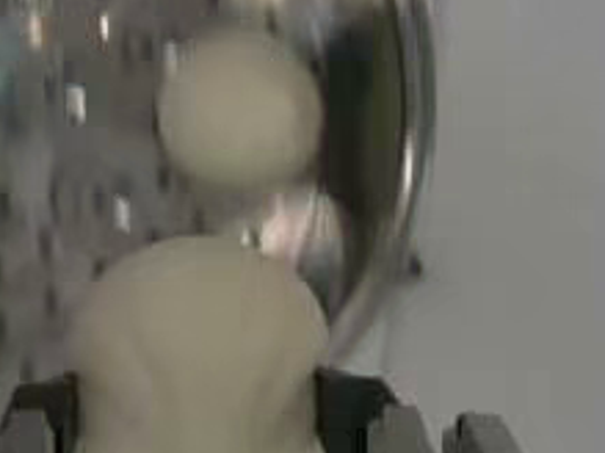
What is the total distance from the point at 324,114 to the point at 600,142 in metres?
0.424

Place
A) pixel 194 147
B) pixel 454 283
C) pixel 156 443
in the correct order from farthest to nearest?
1. pixel 454 283
2. pixel 194 147
3. pixel 156 443

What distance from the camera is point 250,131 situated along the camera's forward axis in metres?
0.394

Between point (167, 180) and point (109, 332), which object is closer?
point (109, 332)

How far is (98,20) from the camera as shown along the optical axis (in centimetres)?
39.5

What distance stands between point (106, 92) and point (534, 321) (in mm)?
437

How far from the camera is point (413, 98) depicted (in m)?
0.391

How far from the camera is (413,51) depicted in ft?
1.294

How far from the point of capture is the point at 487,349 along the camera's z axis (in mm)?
696

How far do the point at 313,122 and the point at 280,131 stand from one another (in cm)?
1.6

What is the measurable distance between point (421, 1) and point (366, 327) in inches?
5.56

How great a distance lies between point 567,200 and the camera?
0.750 meters

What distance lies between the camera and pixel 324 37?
42.5 cm

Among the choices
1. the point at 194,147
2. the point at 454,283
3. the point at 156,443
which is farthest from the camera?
the point at 454,283

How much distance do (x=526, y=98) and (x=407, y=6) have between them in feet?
1.162

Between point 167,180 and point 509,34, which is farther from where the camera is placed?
point 509,34

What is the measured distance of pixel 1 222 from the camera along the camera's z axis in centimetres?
36.8

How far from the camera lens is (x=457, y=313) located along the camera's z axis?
2.246ft

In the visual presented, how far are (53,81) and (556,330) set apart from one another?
0.481m

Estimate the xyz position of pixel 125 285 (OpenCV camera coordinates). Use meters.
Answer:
(-0.045, 0.015, 0.227)

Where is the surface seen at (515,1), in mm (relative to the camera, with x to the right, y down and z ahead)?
(159, -172, 720)

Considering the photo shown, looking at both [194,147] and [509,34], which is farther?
[509,34]

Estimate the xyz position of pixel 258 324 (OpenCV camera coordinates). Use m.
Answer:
(-0.012, 0.024, 0.228)
